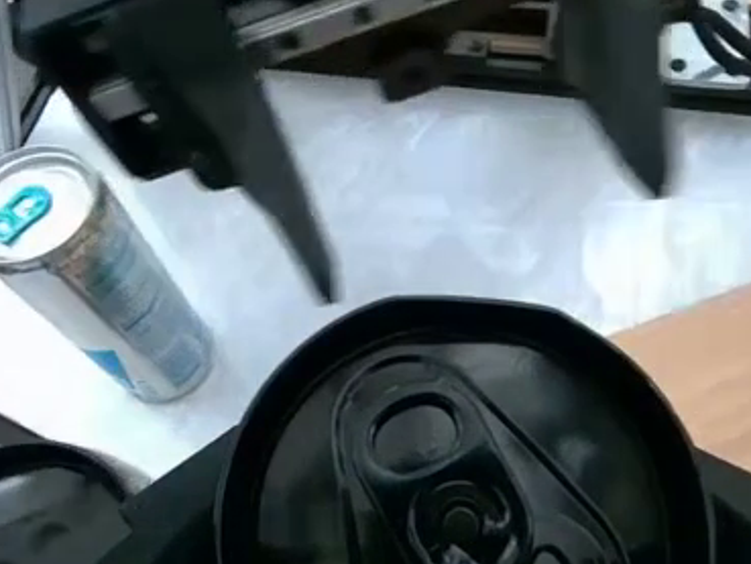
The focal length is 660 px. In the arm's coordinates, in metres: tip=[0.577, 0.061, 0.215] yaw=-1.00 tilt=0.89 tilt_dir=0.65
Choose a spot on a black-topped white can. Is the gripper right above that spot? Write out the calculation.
Black-topped white can: pixel (450, 505)
Spot straight below the gripper: (433, 465)
Offset right in the image ≈ 0.001 m
Offset up in the image ≈ -0.015 m
Image right, in the arm's axes = (cos(yaw), sin(yaw)) = (cos(-1.00), sin(-1.00)) = (0.540, -0.841)
Image up, in the arm's axes = (-sin(yaw), cos(yaw)) = (0.841, 0.540)
Move = offset right × image right + offset up × image up = 0.001 × (0.540, -0.841) + (-0.015) × (0.841, 0.540) = (-0.012, -0.009) m
Goal = tip + move = (0.577, 0.061) + (-0.012, -0.009) = (0.565, 0.052) m
Length of the move = √((-0.012)² + (-0.009)²) = 0.015 m
Lined up (within 0.02 m)? 0.015 < 0.02, so yes
